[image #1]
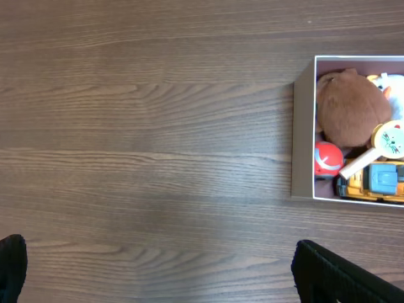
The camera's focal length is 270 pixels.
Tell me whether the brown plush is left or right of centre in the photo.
Right.
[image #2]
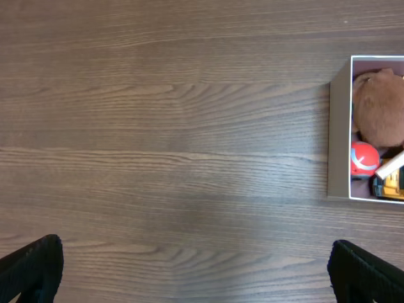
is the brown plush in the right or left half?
Right.
